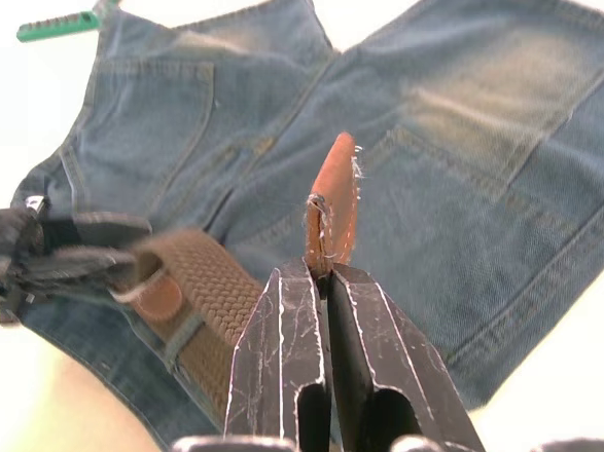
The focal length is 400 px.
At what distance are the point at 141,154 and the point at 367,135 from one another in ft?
0.65

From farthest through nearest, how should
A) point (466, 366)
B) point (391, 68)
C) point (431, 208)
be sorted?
point (391, 68)
point (431, 208)
point (466, 366)

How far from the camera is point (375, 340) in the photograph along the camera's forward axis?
67 millimetres

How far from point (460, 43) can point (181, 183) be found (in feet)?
0.93

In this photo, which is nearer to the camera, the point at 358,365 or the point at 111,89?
the point at 358,365

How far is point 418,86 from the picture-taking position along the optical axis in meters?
0.34

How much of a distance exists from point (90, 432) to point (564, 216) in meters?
0.31

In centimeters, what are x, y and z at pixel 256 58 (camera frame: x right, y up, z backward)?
(-4.2, 15.5, -36.8)

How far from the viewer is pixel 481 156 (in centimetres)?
28.7

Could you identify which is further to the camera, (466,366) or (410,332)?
(466,366)

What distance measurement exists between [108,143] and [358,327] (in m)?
0.37

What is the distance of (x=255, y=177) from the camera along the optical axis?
305 mm

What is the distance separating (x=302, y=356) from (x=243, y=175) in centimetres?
25.8

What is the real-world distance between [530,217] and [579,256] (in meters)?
0.04

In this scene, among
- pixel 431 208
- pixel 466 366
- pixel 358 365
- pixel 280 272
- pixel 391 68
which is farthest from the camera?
pixel 391 68

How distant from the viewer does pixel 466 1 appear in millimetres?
407

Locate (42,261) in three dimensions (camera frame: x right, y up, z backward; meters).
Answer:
(-0.154, -0.021, -0.233)

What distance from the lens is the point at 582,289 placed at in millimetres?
219

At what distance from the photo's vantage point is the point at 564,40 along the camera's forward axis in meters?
0.35

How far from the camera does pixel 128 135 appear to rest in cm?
37.2

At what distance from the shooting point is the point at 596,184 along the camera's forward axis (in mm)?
257

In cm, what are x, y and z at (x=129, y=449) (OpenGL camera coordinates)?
(-9.4, -12.1, -21.3)

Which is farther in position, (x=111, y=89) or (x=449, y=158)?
(x=111, y=89)
